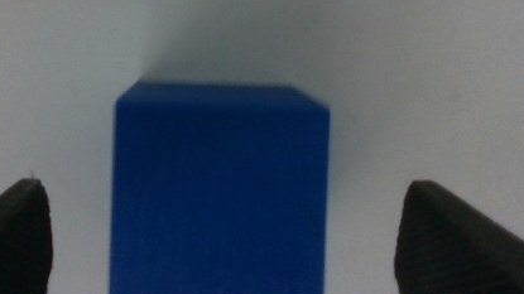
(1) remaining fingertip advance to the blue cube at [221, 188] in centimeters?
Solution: Looks like 0.8 centimetres.
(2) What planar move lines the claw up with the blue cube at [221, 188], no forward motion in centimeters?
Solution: About 0.1 centimetres right and 0.5 centimetres up.
